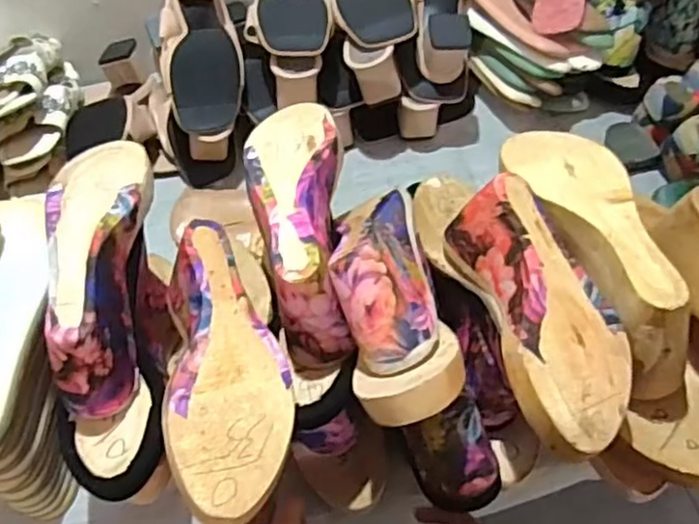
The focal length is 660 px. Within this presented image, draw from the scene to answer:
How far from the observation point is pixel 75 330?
455mm

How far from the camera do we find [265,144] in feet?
1.849

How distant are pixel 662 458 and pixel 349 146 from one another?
53.4cm

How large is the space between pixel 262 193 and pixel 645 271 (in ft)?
0.931

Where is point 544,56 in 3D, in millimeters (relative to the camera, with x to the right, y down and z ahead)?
(232, -248, 815)

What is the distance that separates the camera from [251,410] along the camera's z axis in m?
0.415

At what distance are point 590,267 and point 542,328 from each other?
0.084 meters

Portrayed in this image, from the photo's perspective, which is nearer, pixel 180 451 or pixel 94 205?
pixel 180 451

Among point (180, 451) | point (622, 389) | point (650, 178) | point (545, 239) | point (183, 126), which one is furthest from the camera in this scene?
point (650, 178)

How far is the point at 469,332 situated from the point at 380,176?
319 millimetres

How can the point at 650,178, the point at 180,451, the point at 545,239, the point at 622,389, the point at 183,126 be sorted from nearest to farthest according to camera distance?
the point at 180,451
the point at 622,389
the point at 545,239
the point at 183,126
the point at 650,178

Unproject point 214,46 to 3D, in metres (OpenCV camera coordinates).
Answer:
(-0.164, -0.260, 0.791)

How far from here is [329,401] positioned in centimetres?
50.0

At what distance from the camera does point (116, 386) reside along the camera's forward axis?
19.61 inches

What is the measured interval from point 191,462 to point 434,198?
340mm

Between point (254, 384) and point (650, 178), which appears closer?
point (254, 384)

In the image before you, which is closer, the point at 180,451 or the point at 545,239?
the point at 180,451

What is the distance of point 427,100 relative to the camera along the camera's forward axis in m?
0.821

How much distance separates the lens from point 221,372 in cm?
42.8

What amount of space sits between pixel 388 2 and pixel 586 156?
1.184 ft

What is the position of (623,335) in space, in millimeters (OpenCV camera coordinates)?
(182, 49, 458)

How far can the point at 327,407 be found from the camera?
1.643ft

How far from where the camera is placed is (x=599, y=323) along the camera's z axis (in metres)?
0.460
